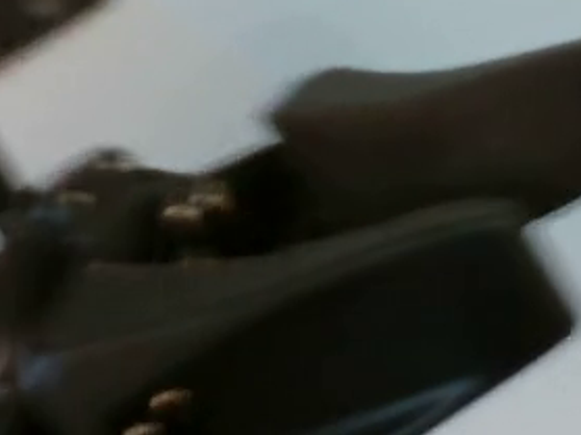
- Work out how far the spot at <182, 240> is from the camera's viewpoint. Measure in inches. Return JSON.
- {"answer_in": 9.7}
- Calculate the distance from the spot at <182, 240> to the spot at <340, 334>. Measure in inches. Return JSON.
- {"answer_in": 3.1}
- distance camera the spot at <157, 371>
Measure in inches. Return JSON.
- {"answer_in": 7.2}
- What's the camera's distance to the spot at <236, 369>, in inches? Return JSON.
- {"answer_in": 7.0}
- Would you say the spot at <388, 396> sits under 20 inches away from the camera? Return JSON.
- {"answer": true}
